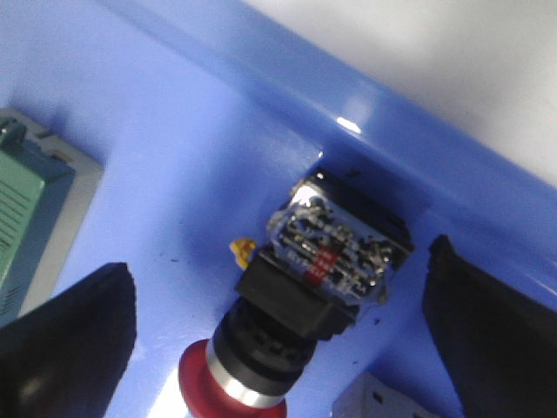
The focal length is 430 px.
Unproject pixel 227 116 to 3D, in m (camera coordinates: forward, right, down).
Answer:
(0.144, -0.018, -0.025)

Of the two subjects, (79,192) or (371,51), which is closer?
(371,51)

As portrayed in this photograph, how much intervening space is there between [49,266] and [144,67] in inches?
3.27

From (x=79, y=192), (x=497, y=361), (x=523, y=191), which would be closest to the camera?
(x=497, y=361)

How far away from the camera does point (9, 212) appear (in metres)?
0.137

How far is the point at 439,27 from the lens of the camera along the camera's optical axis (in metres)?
0.126

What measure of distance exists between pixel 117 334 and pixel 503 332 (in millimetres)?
77

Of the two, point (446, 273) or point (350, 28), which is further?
point (350, 28)

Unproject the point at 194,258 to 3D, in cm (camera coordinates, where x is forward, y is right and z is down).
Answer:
(15.9, -3.1, 2.5)

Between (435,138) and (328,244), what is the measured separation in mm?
38

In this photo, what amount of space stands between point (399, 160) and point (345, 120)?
0.055 feet

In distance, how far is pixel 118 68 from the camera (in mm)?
151

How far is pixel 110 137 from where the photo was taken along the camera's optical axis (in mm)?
157

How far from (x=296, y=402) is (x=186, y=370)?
1.86 inches

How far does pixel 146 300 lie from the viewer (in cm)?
16.7

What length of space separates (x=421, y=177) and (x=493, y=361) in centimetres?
4.4

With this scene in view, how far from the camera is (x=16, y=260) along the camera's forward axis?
0.470ft

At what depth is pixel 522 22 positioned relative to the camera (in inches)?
4.73

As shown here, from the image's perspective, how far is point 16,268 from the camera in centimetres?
14.5

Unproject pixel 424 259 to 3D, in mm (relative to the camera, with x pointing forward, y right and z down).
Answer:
(137, 46, 22)

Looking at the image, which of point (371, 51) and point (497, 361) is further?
point (371, 51)

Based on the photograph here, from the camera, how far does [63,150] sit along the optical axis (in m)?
0.154

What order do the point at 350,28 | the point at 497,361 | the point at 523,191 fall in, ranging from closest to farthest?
the point at 497,361
the point at 523,191
the point at 350,28
